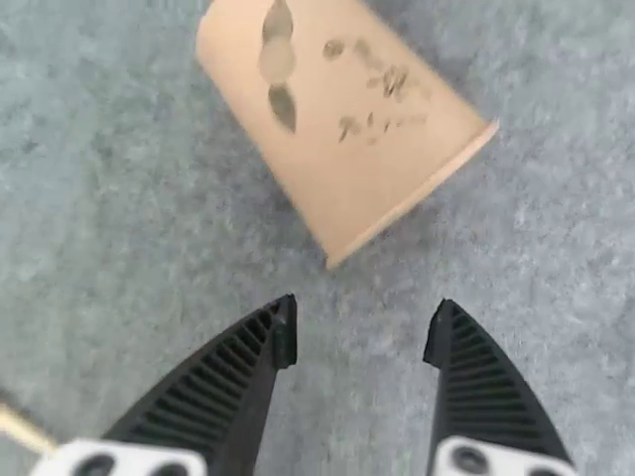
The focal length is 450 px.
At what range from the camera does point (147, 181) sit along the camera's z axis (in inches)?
7.24

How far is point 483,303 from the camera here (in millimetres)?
195

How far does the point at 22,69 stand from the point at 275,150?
4.48 inches

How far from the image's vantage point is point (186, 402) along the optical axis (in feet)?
0.293

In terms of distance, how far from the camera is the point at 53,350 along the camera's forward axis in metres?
0.184

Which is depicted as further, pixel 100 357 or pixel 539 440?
pixel 100 357

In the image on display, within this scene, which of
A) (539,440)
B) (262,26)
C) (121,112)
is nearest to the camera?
(539,440)

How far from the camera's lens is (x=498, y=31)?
0.637ft

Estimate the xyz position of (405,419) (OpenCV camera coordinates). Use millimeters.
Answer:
(40, 81, 196)

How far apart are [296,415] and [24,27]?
19.1cm

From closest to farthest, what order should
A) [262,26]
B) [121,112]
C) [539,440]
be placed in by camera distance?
[539,440]
[262,26]
[121,112]

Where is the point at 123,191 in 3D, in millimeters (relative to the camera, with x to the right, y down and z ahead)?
(-77, -17, 183)

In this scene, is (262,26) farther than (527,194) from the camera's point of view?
No

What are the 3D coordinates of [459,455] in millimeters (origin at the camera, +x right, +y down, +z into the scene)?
(24, 36, 74)

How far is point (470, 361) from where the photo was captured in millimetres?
103

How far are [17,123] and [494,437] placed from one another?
19.5 centimetres

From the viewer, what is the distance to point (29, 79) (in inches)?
7.00

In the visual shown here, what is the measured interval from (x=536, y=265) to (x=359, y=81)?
0.408 ft

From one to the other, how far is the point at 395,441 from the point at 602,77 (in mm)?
185

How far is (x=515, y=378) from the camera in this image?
0.096 metres

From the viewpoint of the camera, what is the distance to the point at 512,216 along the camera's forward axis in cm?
19.8

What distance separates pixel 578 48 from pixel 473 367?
16.9 centimetres

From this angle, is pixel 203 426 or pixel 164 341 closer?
pixel 203 426
